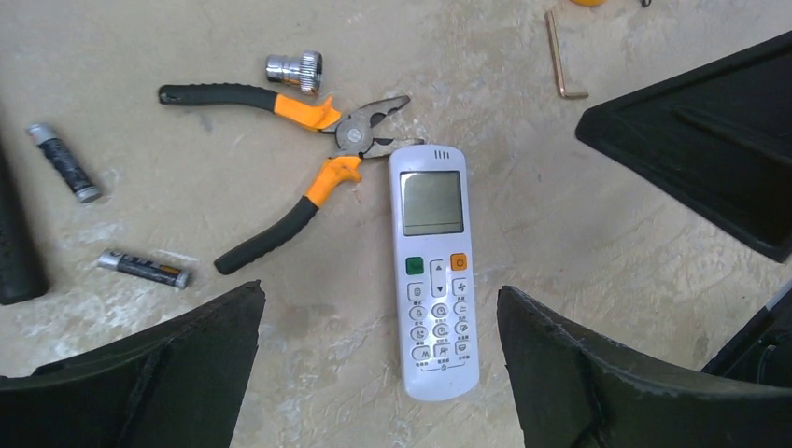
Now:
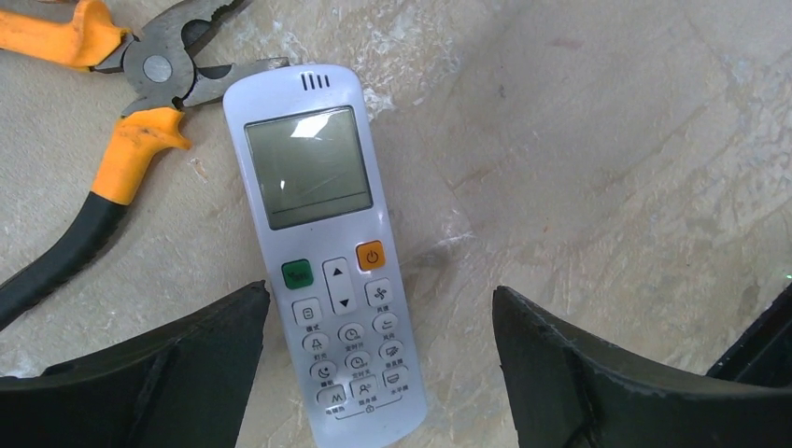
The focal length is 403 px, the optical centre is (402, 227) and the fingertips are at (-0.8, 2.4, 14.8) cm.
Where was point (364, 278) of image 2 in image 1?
[453, 275]
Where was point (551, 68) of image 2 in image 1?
[570, 168]
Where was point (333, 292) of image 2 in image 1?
[434, 281]
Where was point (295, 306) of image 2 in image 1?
[410, 286]
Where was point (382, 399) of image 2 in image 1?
[452, 362]
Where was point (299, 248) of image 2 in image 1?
[418, 250]
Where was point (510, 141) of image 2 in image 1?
[542, 209]
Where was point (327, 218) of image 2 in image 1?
[436, 234]
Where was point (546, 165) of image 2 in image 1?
[564, 228]
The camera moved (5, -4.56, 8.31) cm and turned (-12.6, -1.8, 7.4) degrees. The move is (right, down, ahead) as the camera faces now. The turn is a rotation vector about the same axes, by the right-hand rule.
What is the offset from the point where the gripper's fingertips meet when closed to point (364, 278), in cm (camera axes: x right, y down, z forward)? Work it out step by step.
In image 1: (453, 275)
Lens distortion: small
With the camera's turn undone = (453, 275) rotated by (12.6, 1.8, -7.4) degrees = (466, 178)
Disparity in x = 466 - 364 = 102 px
Pixels from centre = 466 - 402 = 64 px
Depth = (focal length * move right - pixels from centre * move ahead) / disparity = (403 * 5 - 64 * 8.31) / 102 = (2015 - 531.84) / 102 = 1483.16 / 102 = 14.5 cm
Right of the camera = (x - centre x) * depth / focal length = (364 - 402) * 14.5 / 403 = -1.4 cm
Down from the camera = (y - centre y) * depth / focal length = (278 - 227) * 14.5 / 403 = 1.8 cm
Offset = (right, down, depth) - fingertips = (-1.4, 1.8, 14.5) - (-0.8, 2.4, 14.8) = (-0.6, -0.6, -0.3) cm
Would closing now pinch that exact spot? yes
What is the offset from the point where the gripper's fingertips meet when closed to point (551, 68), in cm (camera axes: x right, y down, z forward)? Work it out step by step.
In image 1: (570, 168)
Lens distortion: small
With the camera's turn undone = (570, 168) rotated by (12.6, 1.8, -7.4) degrees = (581, 47)
Disparity in x = 581 - 551 = 30 px
Pixels from centre = 581 - 402 = 179 px
Depth = (focal length * move right - pixels from centre * move ahead) / disparity = (403 * 5 - 179 * 8.31) / 30 = (2015 - 1487.49) / 30 = 527.51 / 30 = 17.6 cm
Right of the camera = (x - centre x) * depth / focal length = (551 - 402) * 17.6 / 403 = 6.5 cm
Down from the camera = (y - centre y) * depth / focal length = (68 - 227) * 17.6 / 403 = -6.9 cm
Offset = (right, down, depth) - fingertips = (6.5, -6.9, 17.6) - (-0.8, 2.4, 14.8) = (7.3, -9.3, 2.8) cm
Would closing now pinch that exact spot? no
